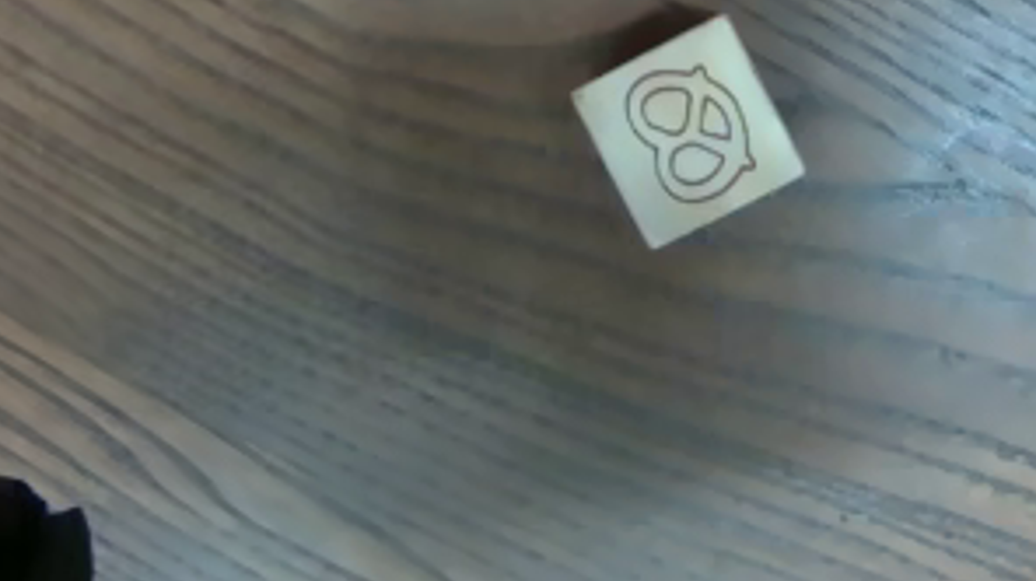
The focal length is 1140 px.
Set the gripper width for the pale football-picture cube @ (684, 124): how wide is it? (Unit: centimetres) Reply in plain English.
The pale football-picture cube @ (684, 124) measures 2.9 centimetres across.
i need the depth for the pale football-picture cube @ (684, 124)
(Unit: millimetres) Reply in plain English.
In this image, the depth of the pale football-picture cube @ (684, 124) is roughly 190 millimetres.
